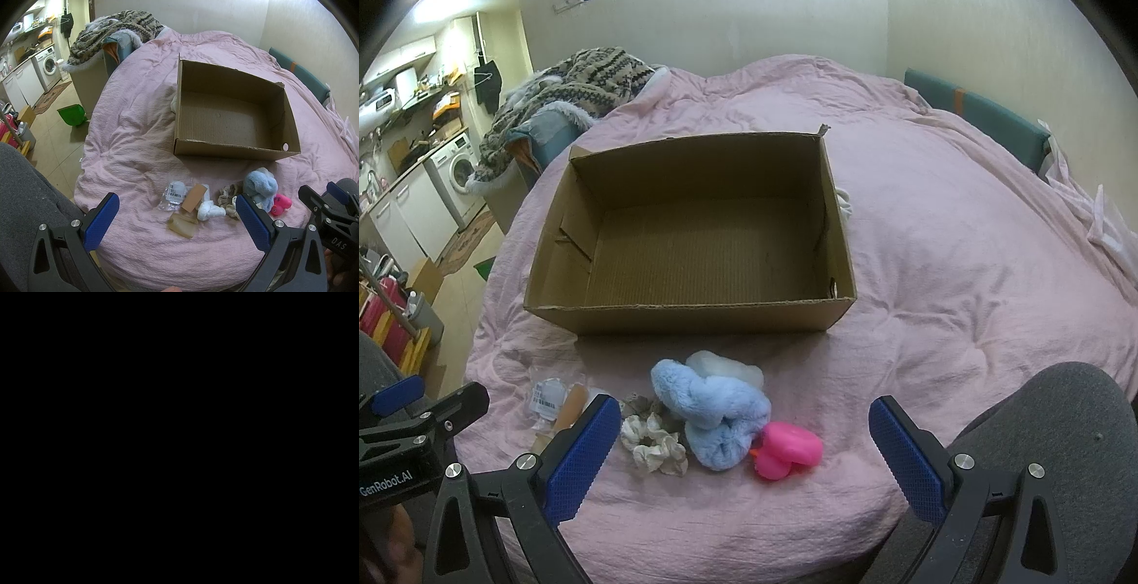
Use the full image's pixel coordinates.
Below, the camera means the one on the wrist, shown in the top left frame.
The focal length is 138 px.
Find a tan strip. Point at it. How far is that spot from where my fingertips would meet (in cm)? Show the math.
Where the fingertips would meet: at (177, 188), depth ≈ 13.1 cm
Tan strip: at (194, 197), depth ≈ 22.2 cm
Ahead = object depth - fingertip depth = 22.2 - 13.1 = 9.1 cm
Right of the fingertips ≈ 2.8 cm
Down from the fingertips ≈ 4.1 cm
Total distance = √(ahead² + right² + down²) = √(9.1² + 2.8² + 4.1²) = 10.4 cm
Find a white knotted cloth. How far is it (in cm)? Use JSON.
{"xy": [210, 211], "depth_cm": 20.1}
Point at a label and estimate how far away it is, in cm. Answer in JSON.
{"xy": [173, 195], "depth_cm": 22.3}
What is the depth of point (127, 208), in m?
0.22
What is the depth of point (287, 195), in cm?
23.6
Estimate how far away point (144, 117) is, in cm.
34.2
